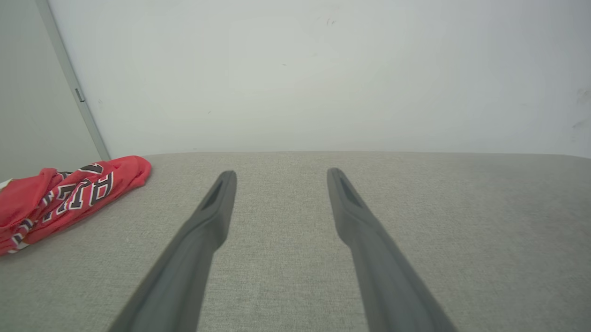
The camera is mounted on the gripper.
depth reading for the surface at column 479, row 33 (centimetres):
53
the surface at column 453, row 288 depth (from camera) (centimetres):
22
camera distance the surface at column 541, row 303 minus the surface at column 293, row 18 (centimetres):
-32
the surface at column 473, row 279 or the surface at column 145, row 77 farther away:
surface at column 145, row 77
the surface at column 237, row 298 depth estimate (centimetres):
21
